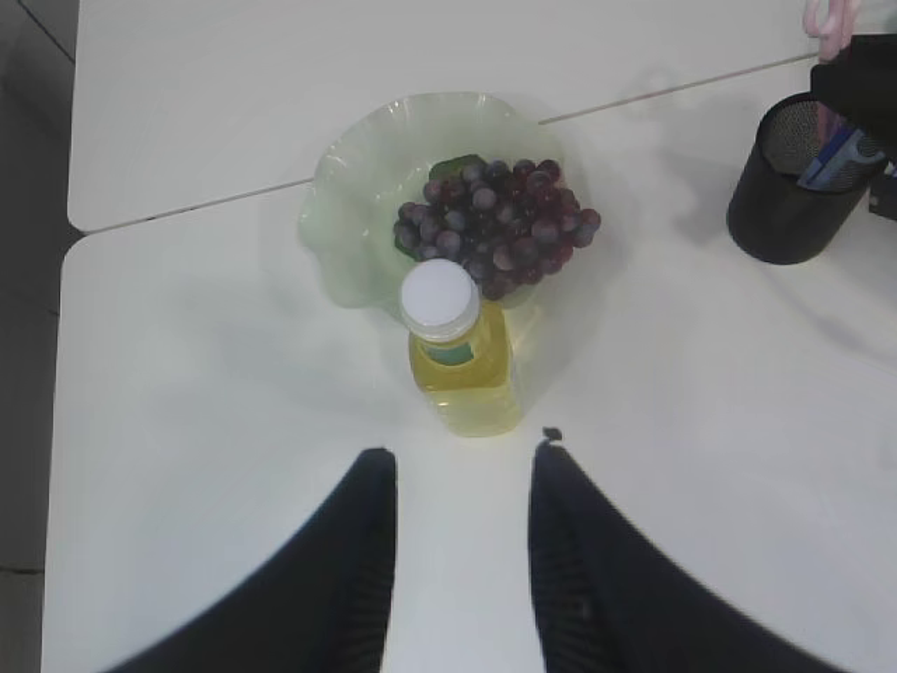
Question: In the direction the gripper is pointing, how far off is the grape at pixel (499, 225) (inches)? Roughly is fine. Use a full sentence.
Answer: The approach-axis offset between the TCP and the grape at pixel (499, 225) is 16 in.

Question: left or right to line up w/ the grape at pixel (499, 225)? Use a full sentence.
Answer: Relative to the end effector, the grape at pixel (499, 225) falls on the right.

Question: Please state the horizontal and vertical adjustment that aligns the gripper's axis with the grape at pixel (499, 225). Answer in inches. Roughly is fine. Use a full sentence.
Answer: The alignment correction needed for the grape at pixel (499, 225) in the gripper's own frame is 1 in right and 2 in down.

